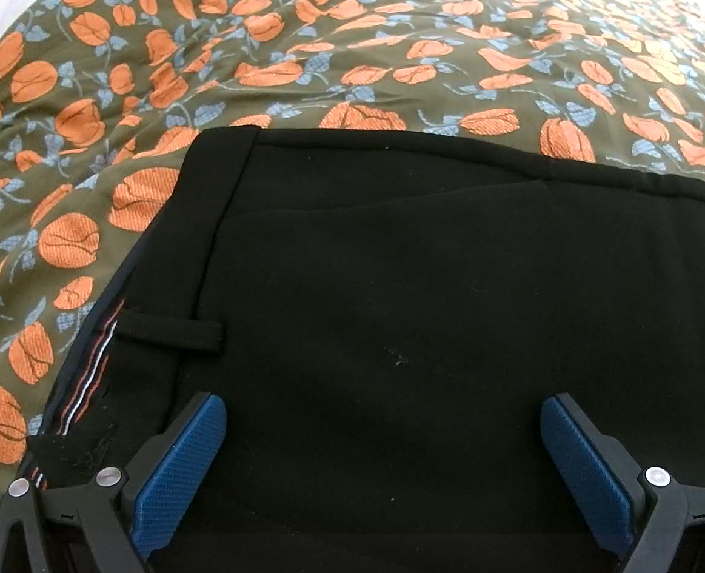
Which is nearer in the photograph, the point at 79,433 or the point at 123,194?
the point at 79,433

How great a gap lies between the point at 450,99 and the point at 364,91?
52 mm

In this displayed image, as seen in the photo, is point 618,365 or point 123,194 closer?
point 618,365

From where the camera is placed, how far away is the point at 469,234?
13.0 centimetres

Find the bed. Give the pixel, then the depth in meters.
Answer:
(326,40), 0.284 meters

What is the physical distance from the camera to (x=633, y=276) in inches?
4.41

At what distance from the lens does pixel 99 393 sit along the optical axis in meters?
0.117

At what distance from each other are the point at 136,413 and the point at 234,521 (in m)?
0.050

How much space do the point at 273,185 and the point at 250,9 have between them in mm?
391

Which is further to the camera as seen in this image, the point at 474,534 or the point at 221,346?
the point at 221,346

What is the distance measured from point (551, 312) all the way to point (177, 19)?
0.479 m

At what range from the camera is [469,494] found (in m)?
0.095

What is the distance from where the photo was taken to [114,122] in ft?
0.882

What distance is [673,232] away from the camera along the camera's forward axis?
11.6 centimetres

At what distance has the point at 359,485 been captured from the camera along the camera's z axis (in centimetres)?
10.1

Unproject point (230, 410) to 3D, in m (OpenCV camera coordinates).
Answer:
(-0.040, 0.040, 0.112)

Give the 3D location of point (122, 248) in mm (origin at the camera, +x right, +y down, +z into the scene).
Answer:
(-111, -18, 154)

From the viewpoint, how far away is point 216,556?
0.092 meters
